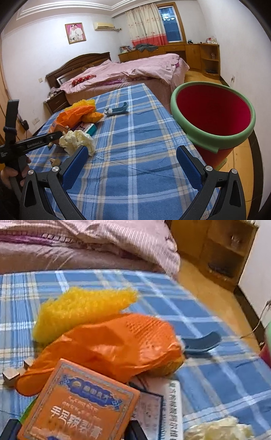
1. What depth does the camera see the orange box at (79, 418) at? Use a full sentence.
In this image, the depth of the orange box at (79, 418) is roughly 98 mm.
2. Find the depth of the bed at (22, 226). Use a full sentence.
The camera is separated from the bed at (22, 226) by 828 mm.
3. Give me the difference in range between the spot at (196, 304) and the spot at (72, 312), the first being farther. Use a full sentence.
The distance from the camera to the spot at (196, 304) exceeds that to the spot at (72, 312) by 227 mm.
